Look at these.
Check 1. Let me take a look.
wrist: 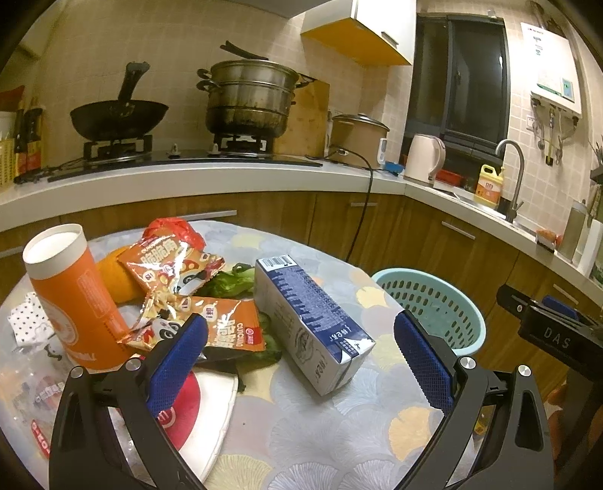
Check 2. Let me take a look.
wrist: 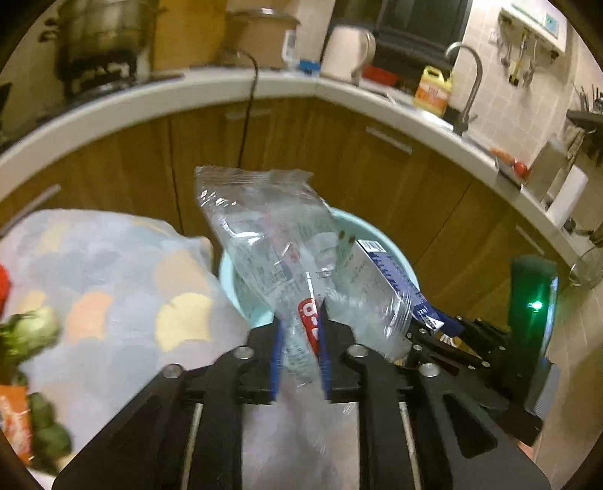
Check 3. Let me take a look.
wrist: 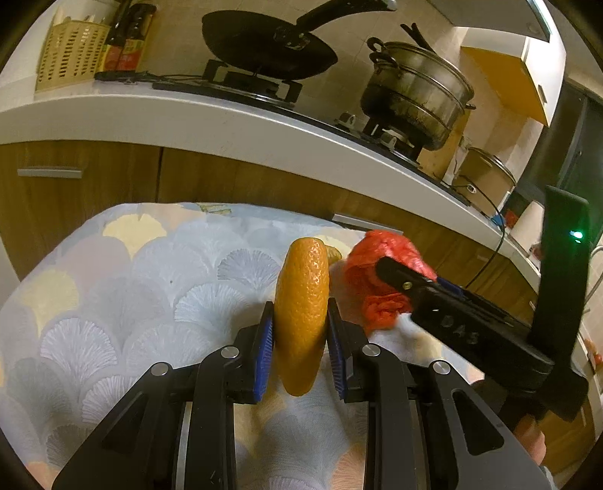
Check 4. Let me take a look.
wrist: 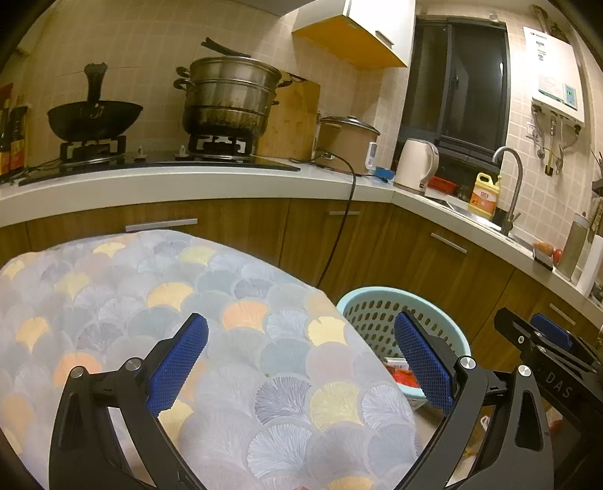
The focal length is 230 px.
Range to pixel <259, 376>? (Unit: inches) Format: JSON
{"value_in": 7.0}
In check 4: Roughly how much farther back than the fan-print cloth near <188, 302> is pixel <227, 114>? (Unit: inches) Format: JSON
{"value_in": 12.4}
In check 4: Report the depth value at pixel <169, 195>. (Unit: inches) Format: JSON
{"value_in": 14.0}
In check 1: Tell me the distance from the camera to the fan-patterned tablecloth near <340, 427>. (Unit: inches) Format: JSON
{"value_in": 5.3}
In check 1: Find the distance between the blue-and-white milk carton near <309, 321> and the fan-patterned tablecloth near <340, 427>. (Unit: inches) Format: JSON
{"value_in": 3.5}
